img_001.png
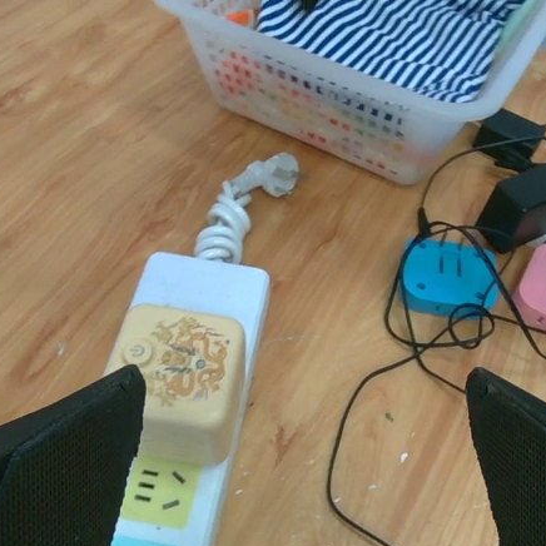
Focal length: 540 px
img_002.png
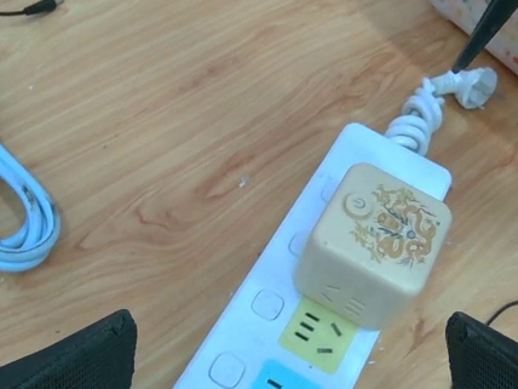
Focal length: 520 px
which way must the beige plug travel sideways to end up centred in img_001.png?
Right.
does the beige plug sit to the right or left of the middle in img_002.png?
Right.
